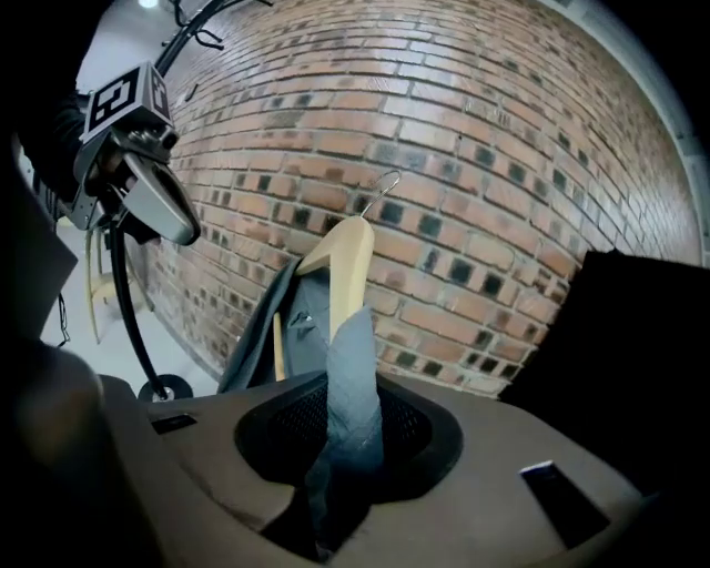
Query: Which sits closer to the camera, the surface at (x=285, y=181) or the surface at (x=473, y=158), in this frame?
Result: the surface at (x=473, y=158)
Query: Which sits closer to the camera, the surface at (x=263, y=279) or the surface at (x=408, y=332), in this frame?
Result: the surface at (x=408, y=332)
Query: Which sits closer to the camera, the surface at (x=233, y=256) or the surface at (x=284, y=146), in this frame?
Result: the surface at (x=284, y=146)
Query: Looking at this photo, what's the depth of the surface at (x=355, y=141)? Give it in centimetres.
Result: 29.1 cm
